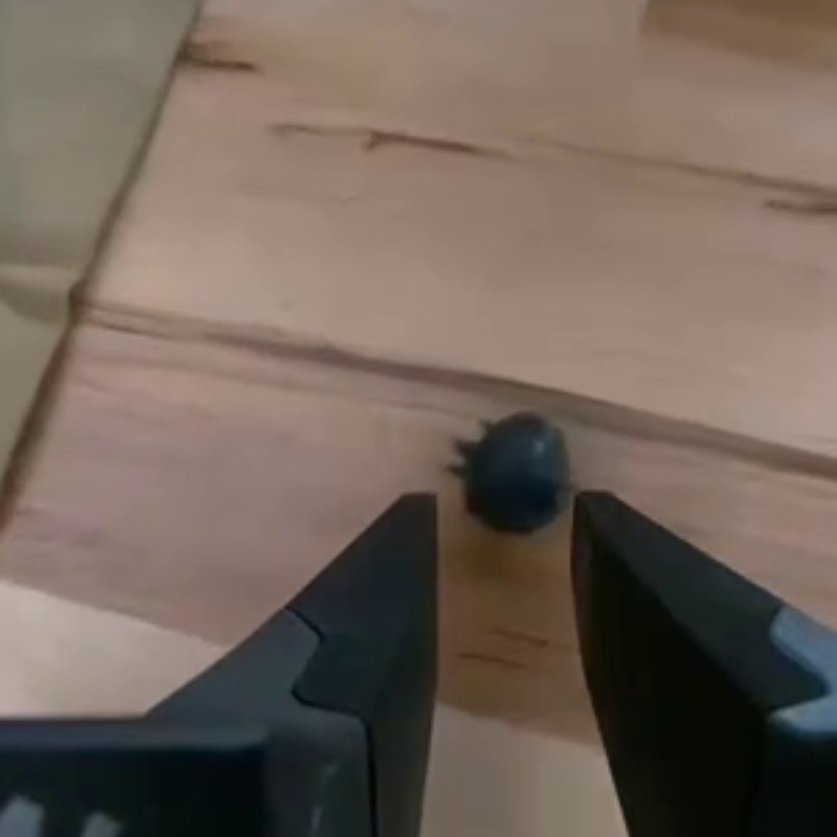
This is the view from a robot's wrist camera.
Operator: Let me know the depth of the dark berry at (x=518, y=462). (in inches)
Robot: Roughly 4.6 in.
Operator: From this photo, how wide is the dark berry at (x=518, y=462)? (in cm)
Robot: 1.5 cm, roughly.
